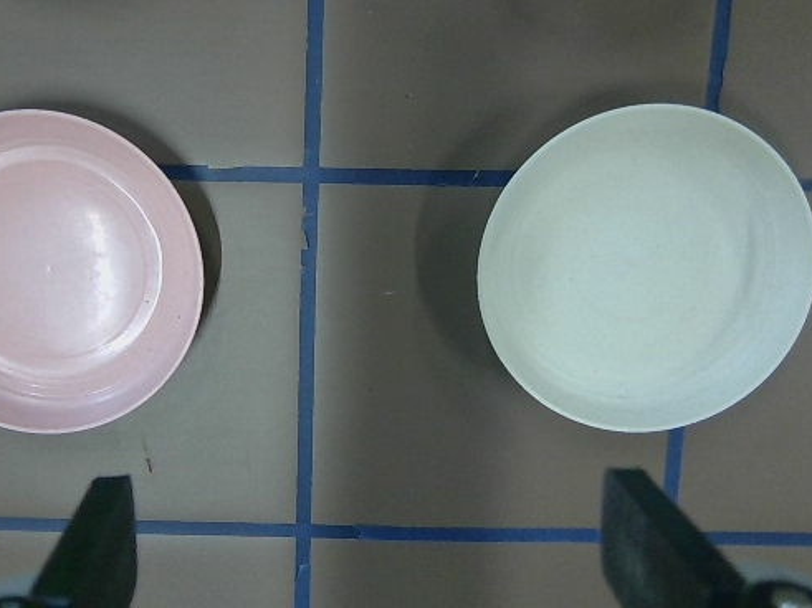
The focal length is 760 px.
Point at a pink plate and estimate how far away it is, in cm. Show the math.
Position in the image: (38, 270)
Edge pixels: (38, 111), (38, 433)
Size in pixels = 433 - 111 = 322 px
Physical size ≈ 20.4 cm
Depth = focal length × physical size / size in pixels = 760 × 20.4 / 322 = 48.1 cm
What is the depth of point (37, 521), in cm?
52.1
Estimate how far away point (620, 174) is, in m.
0.466
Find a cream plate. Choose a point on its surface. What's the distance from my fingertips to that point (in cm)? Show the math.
Where the fingertips would meet: at (363, 488), depth ≈ 16.0 cm
Cream plate: at (647, 266), depth ≈ 47.6 cm
Forward = object depth - fingertip depth = 47.6 - 16.0 = 31.6 cm
Right of the fingertips ≈ 20.0 cm
Down from the fingertips ≈ -2.3 cm
Straight-line distance = √(forward² + right² + down²) = √(31.6² + 20.0² + (-2.3)²) = 37.5 cm
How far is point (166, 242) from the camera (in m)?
0.482
